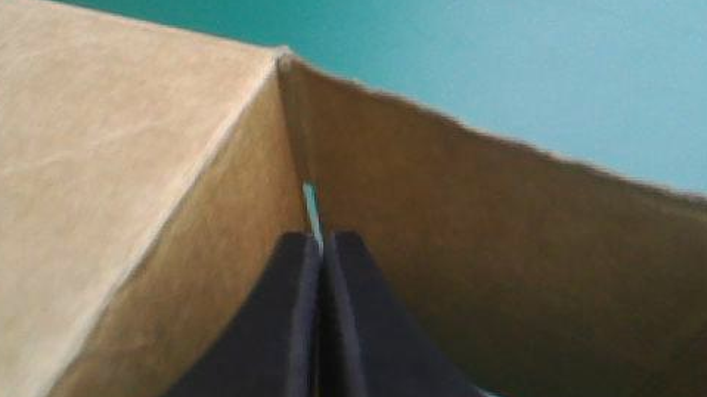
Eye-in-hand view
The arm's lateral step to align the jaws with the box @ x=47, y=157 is 0.048 meters left.
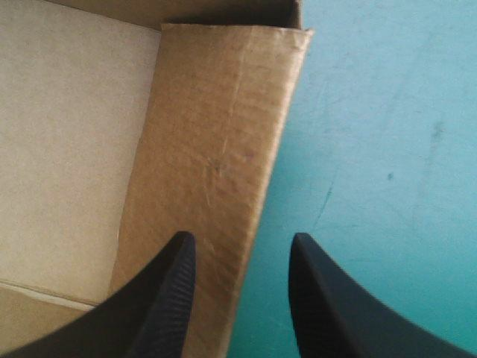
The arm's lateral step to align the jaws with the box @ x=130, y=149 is 0.066 meters left.
